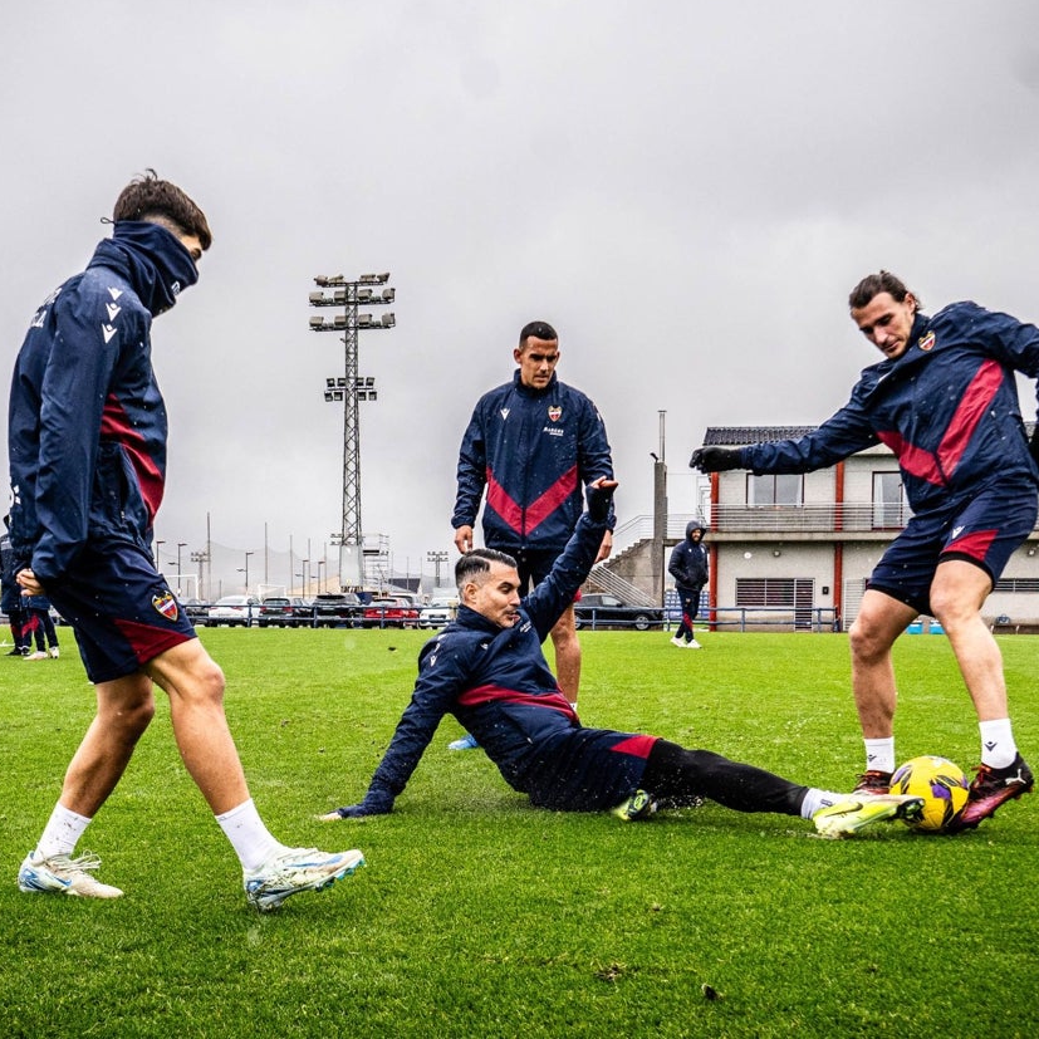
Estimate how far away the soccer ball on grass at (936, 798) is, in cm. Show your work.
Edge pixels: (890, 793), (969, 793)
True size ≈ 29.7 cm
Apparent size = 969 − 890 = 79 px
Focal length ≈ 1000 px
Depth = focal length × true size / apparent size = 1000 × 29.7 / 79 = 375.9 cm
